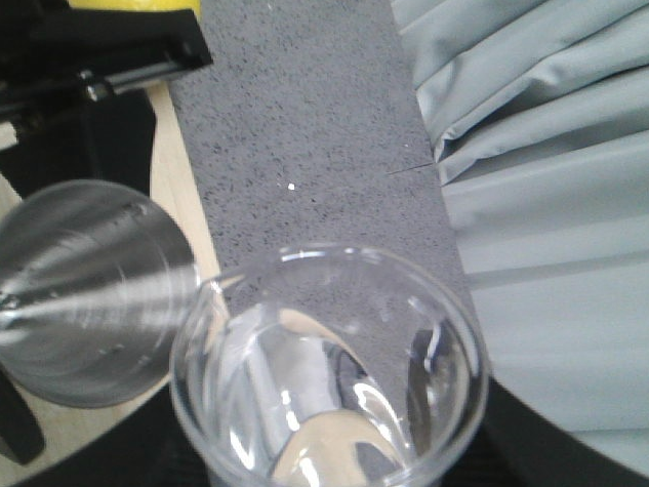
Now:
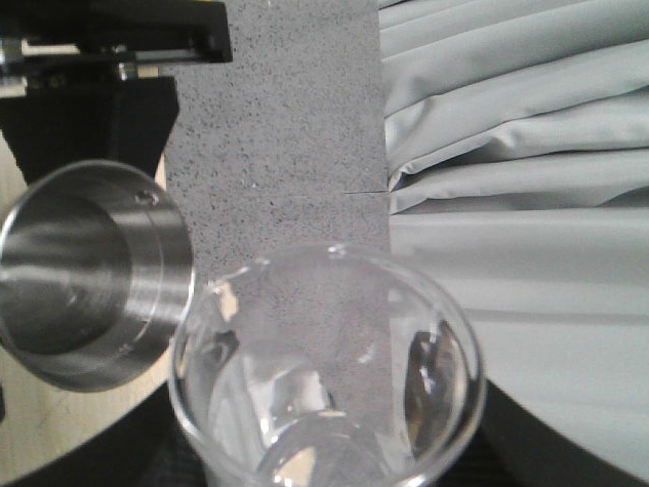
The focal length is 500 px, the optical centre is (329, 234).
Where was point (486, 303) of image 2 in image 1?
[566, 255]
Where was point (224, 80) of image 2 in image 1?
[239, 92]
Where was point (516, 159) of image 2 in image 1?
[563, 95]
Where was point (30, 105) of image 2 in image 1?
moved
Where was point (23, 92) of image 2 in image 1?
[15, 139]
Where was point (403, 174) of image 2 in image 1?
[446, 141]
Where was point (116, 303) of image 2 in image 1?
[131, 318]
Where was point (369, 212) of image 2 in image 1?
[419, 188]
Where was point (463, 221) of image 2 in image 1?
[521, 175]
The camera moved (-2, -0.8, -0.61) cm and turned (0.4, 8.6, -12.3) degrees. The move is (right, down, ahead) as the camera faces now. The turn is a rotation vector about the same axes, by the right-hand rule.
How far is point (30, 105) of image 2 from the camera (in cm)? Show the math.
In image 1: it moved, so can't triangulate
Depth by eye ≈ 12.7 cm
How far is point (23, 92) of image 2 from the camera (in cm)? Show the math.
In image 1: (15, 139)
Lens distortion: small
Corrected for the turn = (15, 139) rotated by (-0.4, -8.6, 12.3) degrees = (-68, 52)
Disparity in x = -68 - 23 = -91 px
Pixels from centre = -68 - 329 = -397 px
Depth = (focal length · move right - pixels from centre · move ahead) / disparity = (500 · (-2) - (-397) · (-0.61)) / (-91) = (-1000 - 242.17) / (-91) = -1242.17 / (-91) = 13.7 cm
